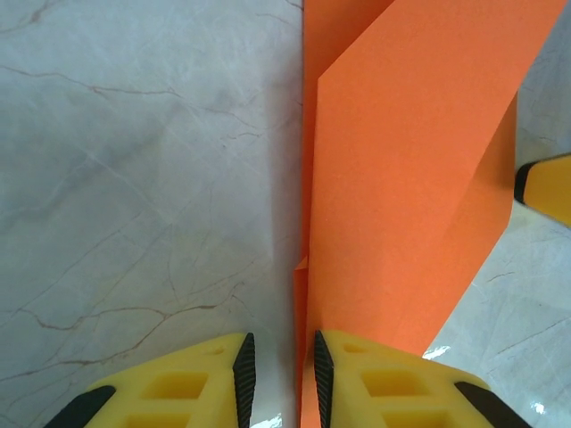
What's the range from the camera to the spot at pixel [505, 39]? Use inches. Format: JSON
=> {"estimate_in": 3.7}
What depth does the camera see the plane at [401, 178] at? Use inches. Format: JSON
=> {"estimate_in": 3.6}
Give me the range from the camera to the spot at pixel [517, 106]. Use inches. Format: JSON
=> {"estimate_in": 5.2}
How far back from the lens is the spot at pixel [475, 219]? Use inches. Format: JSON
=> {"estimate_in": 4.9}
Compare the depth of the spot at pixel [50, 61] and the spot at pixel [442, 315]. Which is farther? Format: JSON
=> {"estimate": "spot at pixel [442, 315]"}
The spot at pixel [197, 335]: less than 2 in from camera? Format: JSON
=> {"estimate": false}
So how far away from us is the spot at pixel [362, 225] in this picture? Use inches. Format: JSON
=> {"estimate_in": 3.6}
